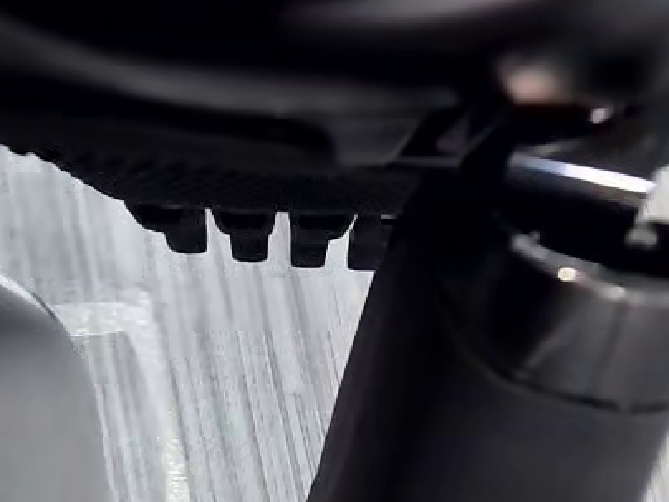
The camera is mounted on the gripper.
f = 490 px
> The surface at x=120, y=396 is it farther from camera than the surface at x=338, y=476? Reply YES or NO.
YES
> camera to the surface at x=105, y=328 distance pls
55.6 centimeters
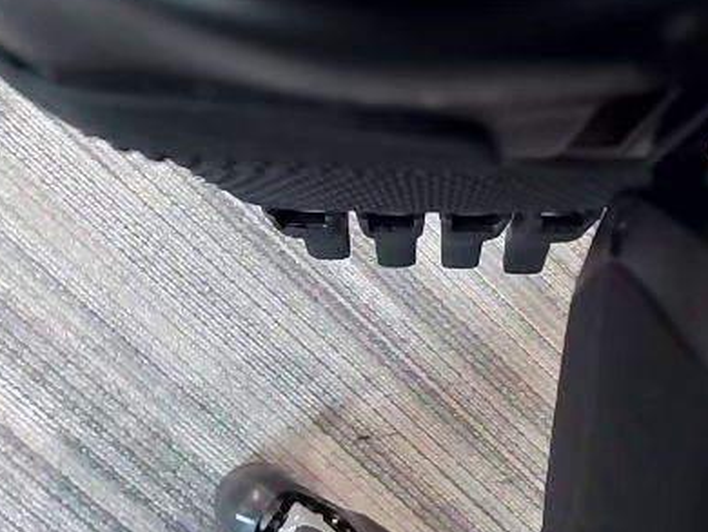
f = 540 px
> The surface at x=665, y=516 is it farther from camera than the surface at x=478, y=474? Reply YES or NO.
NO
> camera to the surface at x=659, y=246 distance pls
4.4 centimeters
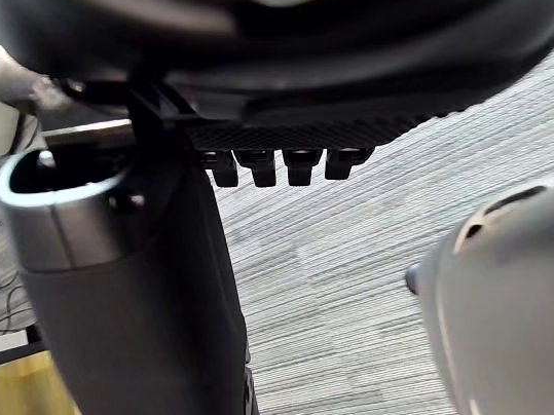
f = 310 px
> The surface at x=396, y=13 is it farther from camera than the surface at x=465, y=191? Reply YES or NO.
NO
> camera to the surface at x=25, y=91 distance pls
4.8 centimeters
